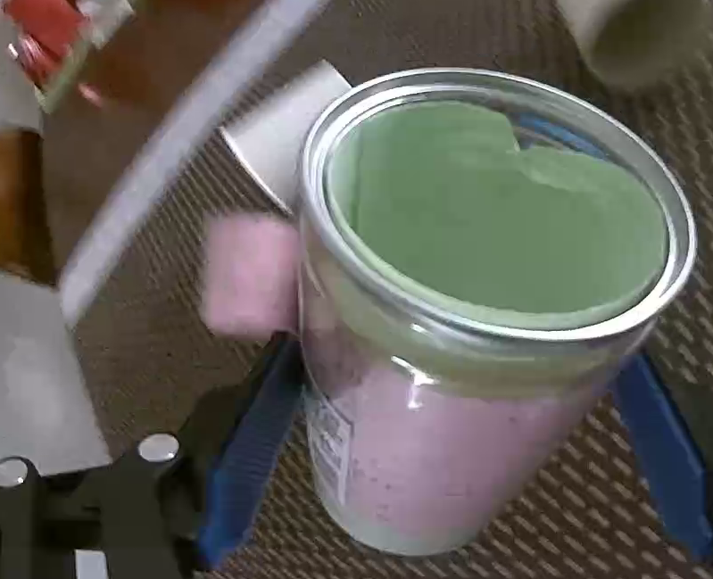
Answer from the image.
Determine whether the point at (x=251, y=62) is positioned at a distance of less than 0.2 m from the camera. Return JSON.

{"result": false}

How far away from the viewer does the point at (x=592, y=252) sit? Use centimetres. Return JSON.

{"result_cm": 8.7}

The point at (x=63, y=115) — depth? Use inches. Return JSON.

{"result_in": 32.8}

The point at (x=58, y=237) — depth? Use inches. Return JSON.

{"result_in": 25.9}

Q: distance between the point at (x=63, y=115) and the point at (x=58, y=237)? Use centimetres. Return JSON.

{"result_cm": 31.0}

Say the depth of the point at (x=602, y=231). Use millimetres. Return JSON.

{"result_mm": 89}

